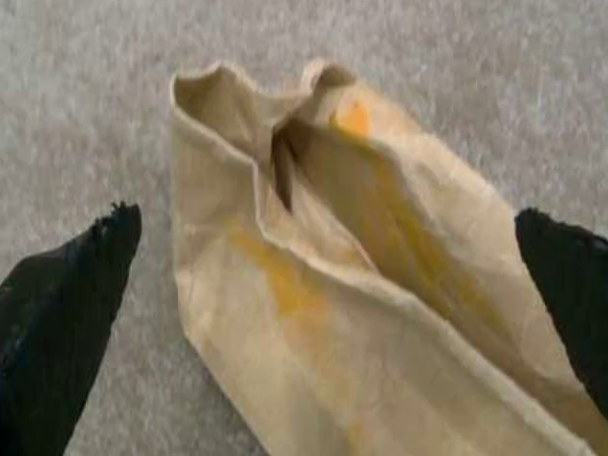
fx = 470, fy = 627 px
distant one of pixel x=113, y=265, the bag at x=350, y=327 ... bag at x=350, y=327
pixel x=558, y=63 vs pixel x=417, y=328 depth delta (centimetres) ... 13.6
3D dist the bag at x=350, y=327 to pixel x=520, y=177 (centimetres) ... 14.0
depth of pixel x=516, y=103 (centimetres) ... 26.3
